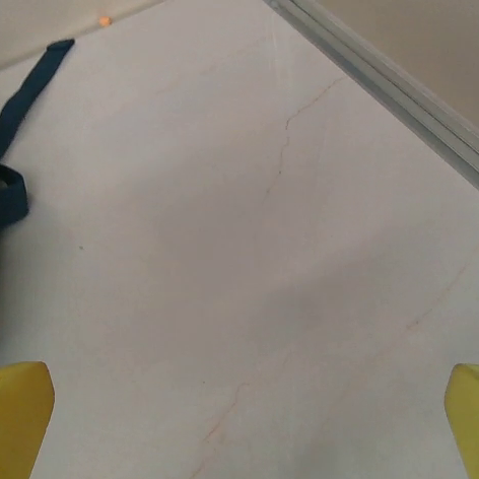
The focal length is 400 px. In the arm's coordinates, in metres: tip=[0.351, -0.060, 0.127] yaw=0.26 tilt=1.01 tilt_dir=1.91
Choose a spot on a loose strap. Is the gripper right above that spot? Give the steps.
Loose strap: at (29, 89)
Going straight down, the gripper lands at: (278, 434)
Offset right in the picture ≈ -0.206 m
Offset up in the picture ≈ 0.272 m
Picture right, in the arm's axes = (cos(yaw), sin(yaw)) = (cos(0.26), sin(0.26)) = (0.966, 0.257)
Picture up, in the arm's axes = (-sin(yaw), cos(yaw)) = (-0.257, 0.966)
Move = offset right · picture right + offset up · picture up = -0.206 · (0.966, 0.257) + 0.272 · (-0.257, 0.966) = (-0.269, 0.210) m
Target = tip + move = (0.351, -0.060) + (-0.269, 0.210) = (0.082, 0.150) m
Distance to move = √((-0.269)² + 0.210²) = 0.341 m
Lined up (within 0.02 m)? 0.341 ≥ 0.02, so no
